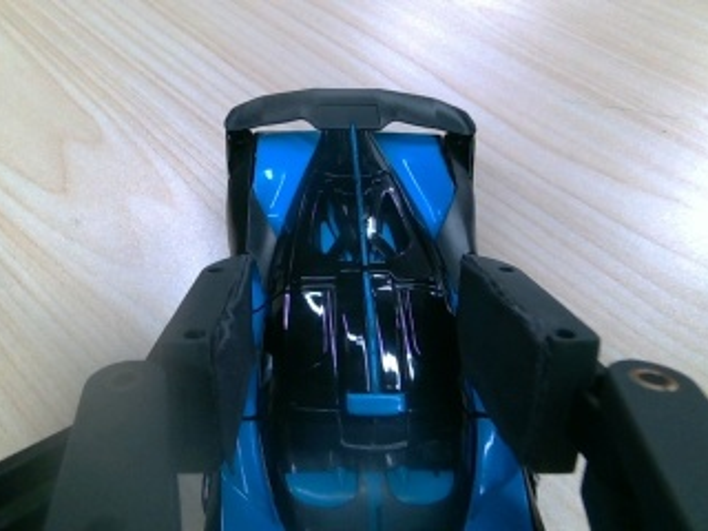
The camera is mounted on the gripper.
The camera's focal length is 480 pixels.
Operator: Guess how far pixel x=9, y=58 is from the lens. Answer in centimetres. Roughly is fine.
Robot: 18 centimetres or so.
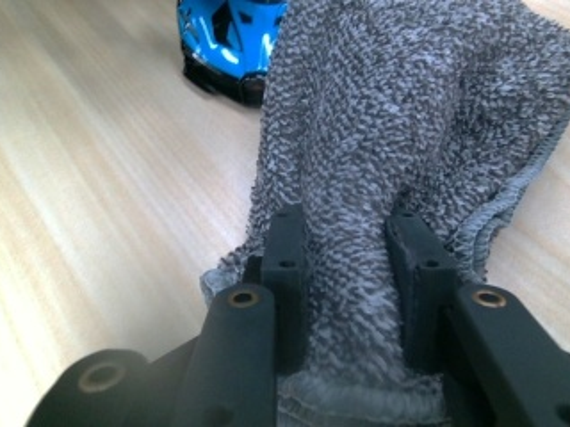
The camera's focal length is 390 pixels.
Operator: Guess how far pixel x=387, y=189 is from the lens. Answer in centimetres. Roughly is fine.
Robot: 8 centimetres or so.
